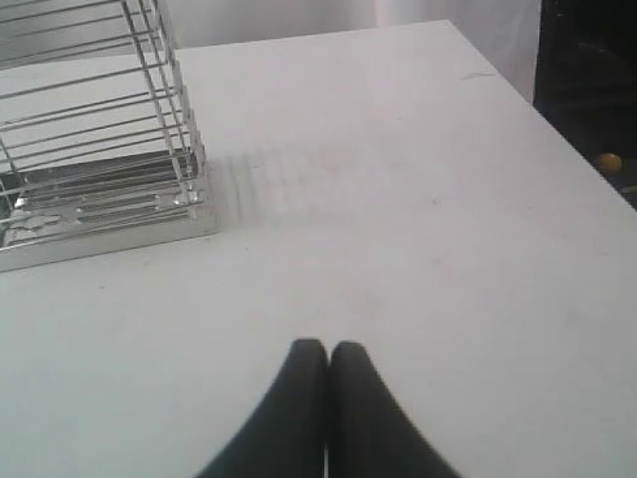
Compared with pixel (347, 337), pixel (424, 61) is farther from the lens by 27.4 cm.
In camera coordinates, pixel (503, 311) has a depth of 34.3 cm.
The estimated depth of pixel (57, 417) from the camera is 32.7 cm.
From the viewpoint of this photo, pixel (7, 345) is 37.4 cm away.
A string stretched from pixel (7, 345) to pixel (503, 311) would measure 27.9 cm.
